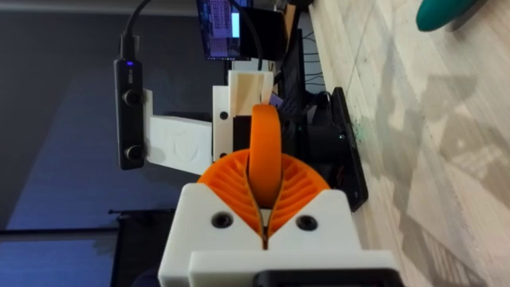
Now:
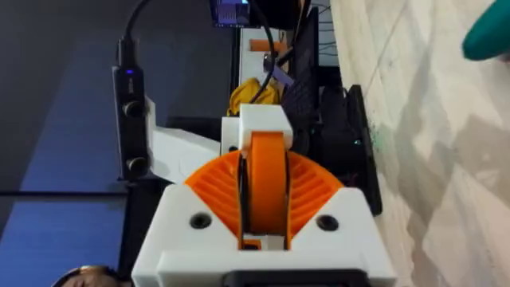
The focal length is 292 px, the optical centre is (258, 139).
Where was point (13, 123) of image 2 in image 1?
[4, 160]
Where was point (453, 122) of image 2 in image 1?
[418, 92]
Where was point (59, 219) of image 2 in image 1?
[46, 258]
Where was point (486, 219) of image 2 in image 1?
[453, 168]
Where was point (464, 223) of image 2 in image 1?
[437, 179]
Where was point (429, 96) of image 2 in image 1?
[398, 77]
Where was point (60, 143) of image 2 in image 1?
[52, 178]
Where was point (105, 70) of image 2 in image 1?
[100, 105]
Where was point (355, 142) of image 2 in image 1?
[340, 136]
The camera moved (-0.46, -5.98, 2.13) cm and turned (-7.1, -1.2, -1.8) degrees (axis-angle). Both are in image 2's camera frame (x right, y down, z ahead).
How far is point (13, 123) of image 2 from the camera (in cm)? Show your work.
In image 1: (4, 160)
Lens distortion: small
With the camera's turn undone = (4, 160) rotated by (7.1, 1.2, 1.8) degrees = (14, 116)
Parallax in y = 116 - 123 = -7 px, too small to triangulate
Depth by eye ≈ 219.0 cm
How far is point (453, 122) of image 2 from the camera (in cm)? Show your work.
In image 1: (418, 92)
Lens distortion: small
With the camera's turn undone = (418, 92) rotated by (7.1, 1.2, 1.8) degrees = (433, 59)
Parallax in y = 59 - 122 = -63 px
Pixels from centre = 59 - 139 = -80 px
Depth = (focal length * move down - pixels from centre * move ahead) / parallax = (292 * (-5.98) - (-80) * 2.13) / (-63) = (-1746.16 - (-170.4)) / (-63) = -1575.76 / (-63) = 25.0 cm
